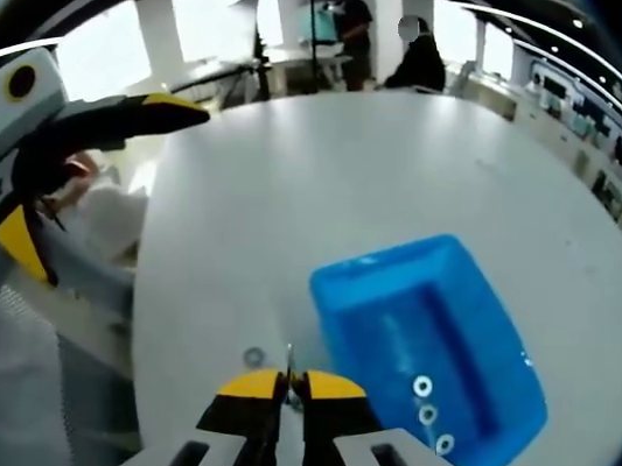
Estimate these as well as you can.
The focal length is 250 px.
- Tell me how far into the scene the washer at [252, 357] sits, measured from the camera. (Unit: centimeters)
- About 16.5 cm.
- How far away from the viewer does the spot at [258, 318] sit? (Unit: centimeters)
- About 18.8 cm.
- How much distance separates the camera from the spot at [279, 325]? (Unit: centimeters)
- About 18.3 cm.
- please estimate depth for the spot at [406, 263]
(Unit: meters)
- About 0.175 m.
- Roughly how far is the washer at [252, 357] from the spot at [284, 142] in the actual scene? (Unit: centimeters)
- About 34.8 cm.
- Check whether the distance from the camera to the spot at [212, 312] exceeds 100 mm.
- Yes.
